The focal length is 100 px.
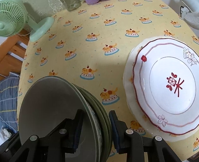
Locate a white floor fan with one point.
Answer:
(197,14)

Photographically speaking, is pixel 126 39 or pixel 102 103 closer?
pixel 102 103

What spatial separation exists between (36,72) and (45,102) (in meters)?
0.228

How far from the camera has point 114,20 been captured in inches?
10.57

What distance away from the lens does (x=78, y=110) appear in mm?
107

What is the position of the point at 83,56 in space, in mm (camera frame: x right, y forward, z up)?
(-42, 250, 64)

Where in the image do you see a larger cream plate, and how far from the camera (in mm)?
(129, 77), 157 mm

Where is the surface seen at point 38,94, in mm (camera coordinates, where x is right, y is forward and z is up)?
(-81, 112, -17)

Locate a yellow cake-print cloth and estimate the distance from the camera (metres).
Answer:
(95, 31), 0.270 metres

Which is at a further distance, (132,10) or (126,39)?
(132,10)

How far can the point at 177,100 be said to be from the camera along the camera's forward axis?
134mm

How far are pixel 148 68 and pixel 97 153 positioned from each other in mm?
151

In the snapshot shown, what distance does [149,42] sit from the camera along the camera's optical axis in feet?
0.521

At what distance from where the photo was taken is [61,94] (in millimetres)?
120

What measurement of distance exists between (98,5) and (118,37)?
0.234 meters

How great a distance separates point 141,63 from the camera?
0.153 meters

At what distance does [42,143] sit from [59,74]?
0.707 feet

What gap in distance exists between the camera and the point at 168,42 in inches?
5.90

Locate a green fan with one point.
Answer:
(6,20)

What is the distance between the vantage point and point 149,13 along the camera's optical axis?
24.6 centimetres

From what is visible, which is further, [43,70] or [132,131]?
[43,70]
